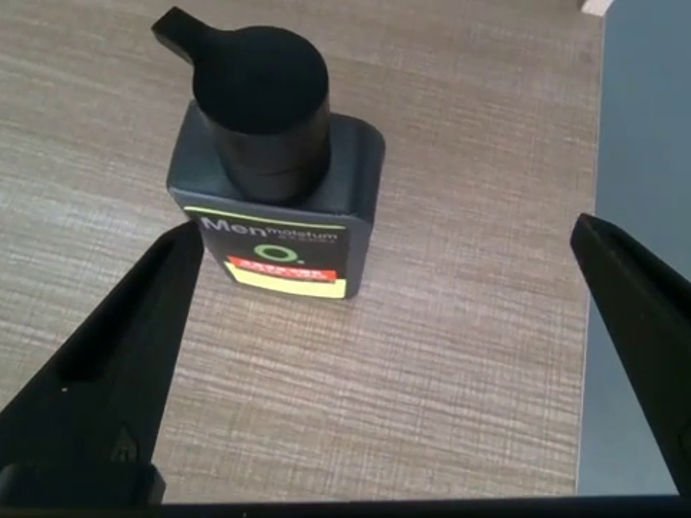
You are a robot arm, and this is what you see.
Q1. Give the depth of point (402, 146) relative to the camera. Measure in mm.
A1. About 266mm

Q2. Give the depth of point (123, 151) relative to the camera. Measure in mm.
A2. About 254mm

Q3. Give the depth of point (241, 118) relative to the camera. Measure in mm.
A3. About 119mm

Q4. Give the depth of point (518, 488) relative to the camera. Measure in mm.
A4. About 208mm

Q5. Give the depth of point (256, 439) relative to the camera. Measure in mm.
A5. About 210mm

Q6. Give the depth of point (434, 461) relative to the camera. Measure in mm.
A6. About 211mm

